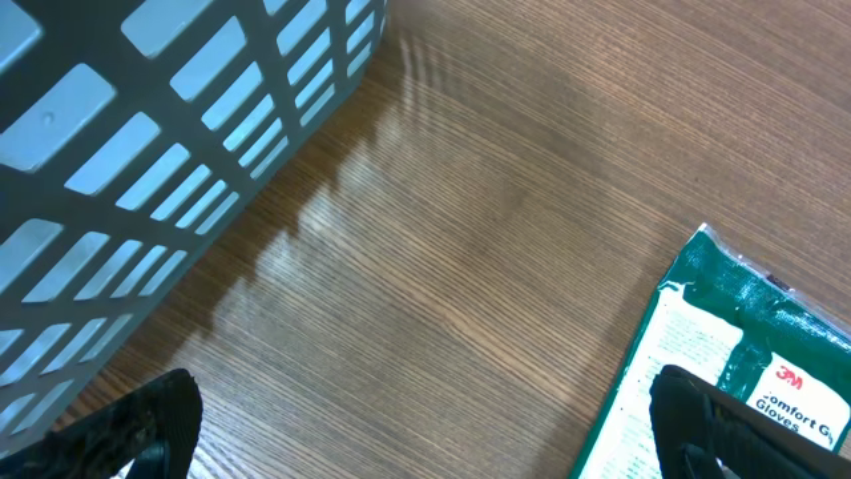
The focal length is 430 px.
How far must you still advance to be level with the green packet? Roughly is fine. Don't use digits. fourteen centimetres
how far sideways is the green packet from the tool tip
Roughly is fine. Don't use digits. right: eighteen centimetres
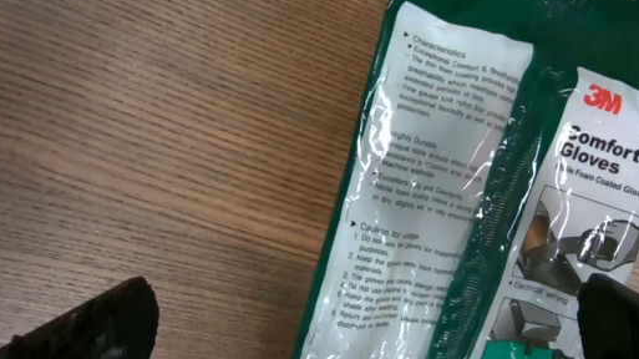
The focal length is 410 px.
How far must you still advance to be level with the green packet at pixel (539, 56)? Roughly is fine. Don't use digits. eight centimetres
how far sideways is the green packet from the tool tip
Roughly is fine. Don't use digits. right: six centimetres
